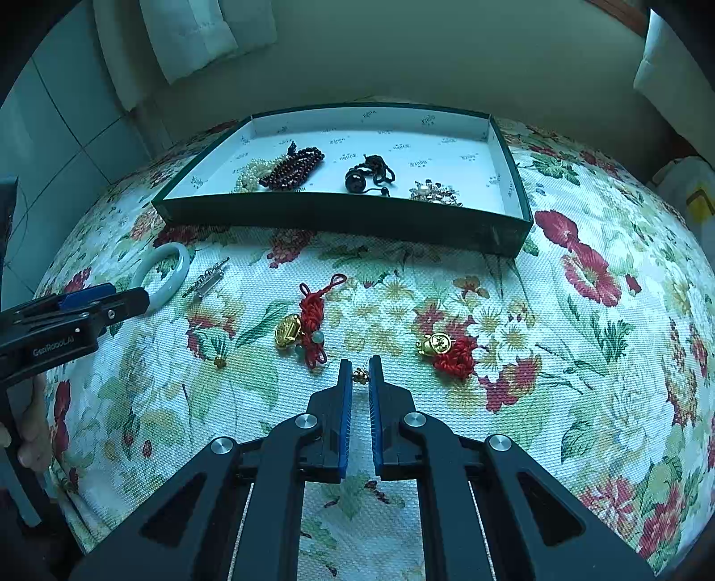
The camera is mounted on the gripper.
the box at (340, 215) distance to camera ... 17.8 cm
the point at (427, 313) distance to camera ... 15.2 cm
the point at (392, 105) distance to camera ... 27.3 cm
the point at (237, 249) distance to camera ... 19.8 cm
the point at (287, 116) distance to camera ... 31.0 cm
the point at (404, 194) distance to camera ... 21.2 cm
